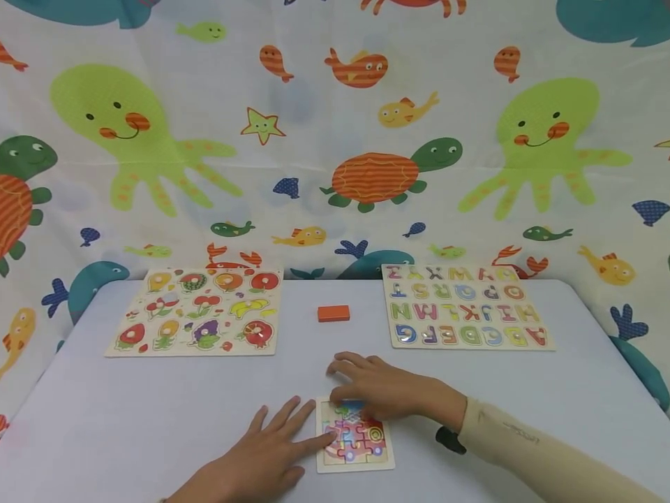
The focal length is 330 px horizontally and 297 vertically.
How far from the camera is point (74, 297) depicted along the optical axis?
62.2 centimetres

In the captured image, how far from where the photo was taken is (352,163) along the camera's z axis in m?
0.535

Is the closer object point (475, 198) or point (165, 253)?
point (475, 198)

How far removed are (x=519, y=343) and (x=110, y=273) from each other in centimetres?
82.3

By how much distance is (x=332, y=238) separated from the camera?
0.659 m

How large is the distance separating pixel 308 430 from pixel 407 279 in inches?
14.73

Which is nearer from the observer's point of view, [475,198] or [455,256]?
[475,198]

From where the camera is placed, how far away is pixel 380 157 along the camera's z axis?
0.533m

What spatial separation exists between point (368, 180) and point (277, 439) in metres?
0.451

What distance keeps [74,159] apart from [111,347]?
35.6 cm

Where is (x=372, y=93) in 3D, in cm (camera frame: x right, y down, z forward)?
(5.2, -24.2, 45.2)

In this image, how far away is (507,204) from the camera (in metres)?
0.613

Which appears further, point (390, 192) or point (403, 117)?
point (390, 192)

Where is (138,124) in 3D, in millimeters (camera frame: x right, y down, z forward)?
(-281, -202, 462)

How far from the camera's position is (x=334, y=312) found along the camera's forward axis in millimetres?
625

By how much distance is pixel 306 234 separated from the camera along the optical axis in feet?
2.118

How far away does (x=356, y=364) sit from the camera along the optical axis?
502 millimetres

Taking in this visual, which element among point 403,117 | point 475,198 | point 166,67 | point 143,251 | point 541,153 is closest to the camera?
point 166,67

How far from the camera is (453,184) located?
58.3 cm

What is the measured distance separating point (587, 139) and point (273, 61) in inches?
18.80

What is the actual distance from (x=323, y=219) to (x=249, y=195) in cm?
14.3

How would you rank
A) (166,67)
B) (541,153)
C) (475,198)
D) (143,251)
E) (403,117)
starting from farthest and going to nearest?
(143,251)
(475,198)
(541,153)
(403,117)
(166,67)

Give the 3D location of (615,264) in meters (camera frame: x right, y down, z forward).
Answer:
(0.508, 0.027, 0.604)
